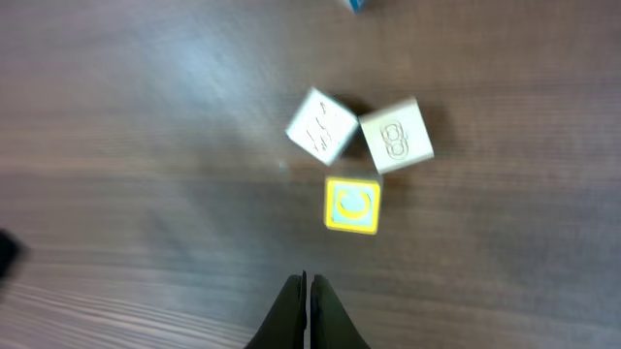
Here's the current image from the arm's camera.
depth of the yellow cube about 175 mm
Any idea how wide the yellow cube is? about 30 mm
